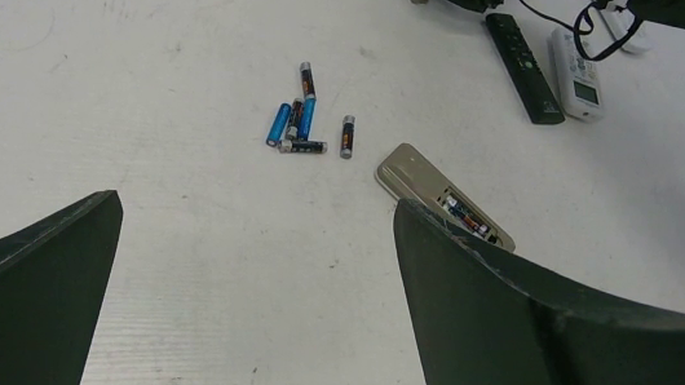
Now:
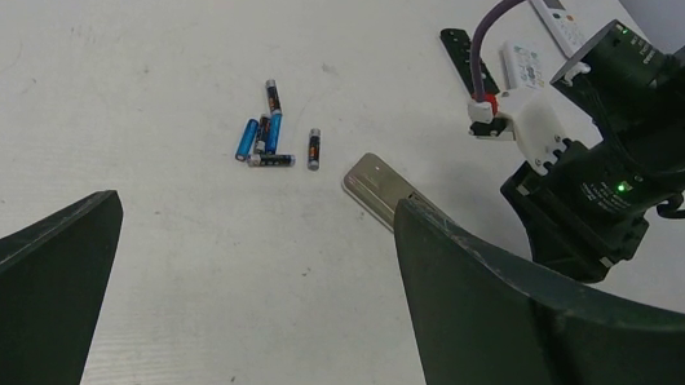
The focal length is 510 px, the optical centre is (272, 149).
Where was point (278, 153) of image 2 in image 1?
[310, 139]
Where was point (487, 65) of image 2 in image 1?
[534, 53]
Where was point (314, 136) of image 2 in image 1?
[348, 123]
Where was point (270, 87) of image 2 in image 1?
[305, 70]
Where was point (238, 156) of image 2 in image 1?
[269, 142]
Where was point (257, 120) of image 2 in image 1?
[290, 105]
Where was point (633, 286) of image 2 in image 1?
[679, 295]
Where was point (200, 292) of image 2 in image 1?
[225, 280]
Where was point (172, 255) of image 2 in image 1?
[198, 240]
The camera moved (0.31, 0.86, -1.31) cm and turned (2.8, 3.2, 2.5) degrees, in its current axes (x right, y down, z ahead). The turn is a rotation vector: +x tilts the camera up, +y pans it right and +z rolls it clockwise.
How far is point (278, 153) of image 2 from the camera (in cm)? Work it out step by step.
In image 1: (310, 139)
Lens distortion: small
Corrected for the turn = (310, 139) rotated by (-2.8, -3.2, -2.5) degrees = (282, 163)
Shift in y = 163 - 153 = 10 px
Pixels from centre = 163 - 149 = 14 px
Depth = (focal length * move down - pixels from centre * move ahead) / shift = (510 * 0.86 - 14 * (-1.31)) / 10 = (438.6 - (-18.34)) / 10 = 456.94 / 10 = 45.7 cm
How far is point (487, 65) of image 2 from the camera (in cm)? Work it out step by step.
In image 1: (534, 53)
Lens distortion: small
Corrected for the turn = (534, 53) rotated by (-2.8, -3.2, -2.5) degrees = (493, 70)
Shift in x = 493 - 487 = 6 px, too small to triangulate
Estimated depth ~ 64.0 cm
